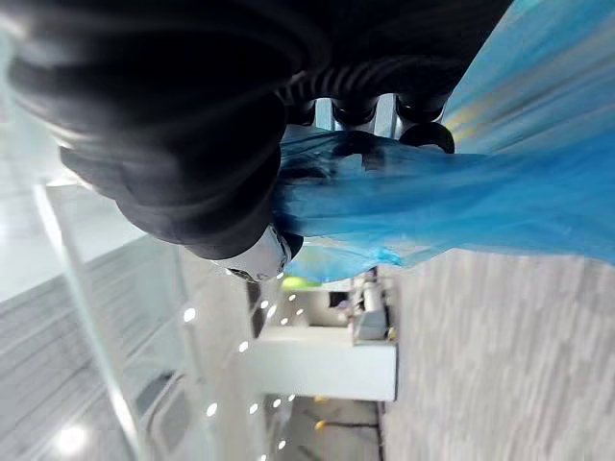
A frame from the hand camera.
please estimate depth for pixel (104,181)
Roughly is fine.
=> 6 centimetres
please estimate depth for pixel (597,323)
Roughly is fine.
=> 87 centimetres
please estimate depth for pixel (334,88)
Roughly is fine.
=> 8 centimetres
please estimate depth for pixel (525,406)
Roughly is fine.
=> 121 centimetres
